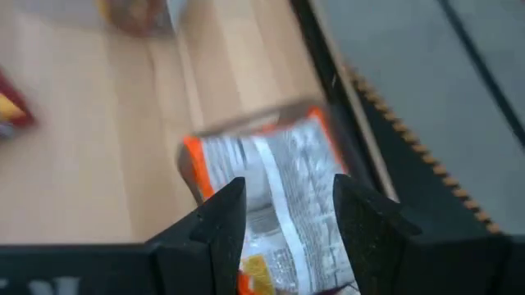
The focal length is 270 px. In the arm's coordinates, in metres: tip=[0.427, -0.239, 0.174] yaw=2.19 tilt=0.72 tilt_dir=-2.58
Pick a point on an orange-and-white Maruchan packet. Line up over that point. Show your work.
Orange-and-white Maruchan packet: pixel (275, 177)
Going straight down, the gripper lands at: (271, 212)
Gap right in the image: about 0.002 m
Gap up in the image: about 0.024 m
Image right, in the arm's axes = (cos(yaw), sin(yaw)) = (cos(2.19), sin(2.19)) = (-0.580, 0.814)
Image up, in the arm's axes = (-sin(yaw), cos(yaw)) = (-0.814, -0.580)
Move = gap right * image right + gap up * image up = 0.002 * (-0.580, 0.814) + 0.024 * (-0.814, -0.580) = (-0.021, -0.012) m
Target = tip + move = (0.427, -0.239) + (-0.021, -0.012) = (0.406, -0.251) m
Distance to move = sqrt((-0.021)^2 + (-0.012)^2) = 0.024 m
Lined up already (within 0.02 m)? 0.024 >= 0.02, so no
